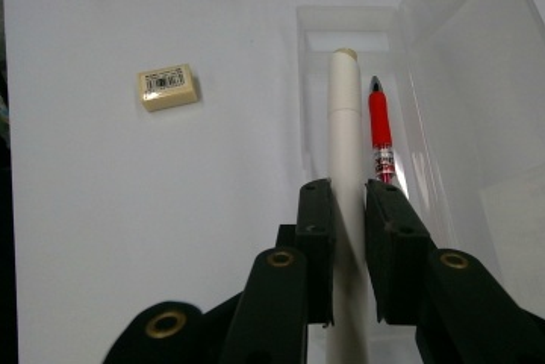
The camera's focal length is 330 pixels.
grip width for the small cream eraser:
3.2cm
the small cream eraser camera distance:
20.4cm
